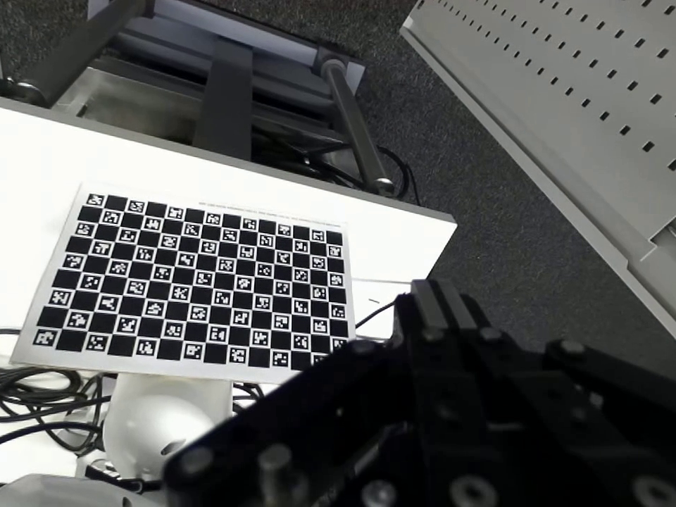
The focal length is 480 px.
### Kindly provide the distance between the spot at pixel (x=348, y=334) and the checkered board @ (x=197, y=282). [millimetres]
Approx. 163 mm

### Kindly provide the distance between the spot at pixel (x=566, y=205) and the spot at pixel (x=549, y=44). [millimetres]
Approx. 262 mm

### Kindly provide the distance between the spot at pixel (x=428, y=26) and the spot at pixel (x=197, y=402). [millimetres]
Approx. 902 mm

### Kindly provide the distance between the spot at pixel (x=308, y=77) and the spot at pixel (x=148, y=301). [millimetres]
Approx. 858 mm

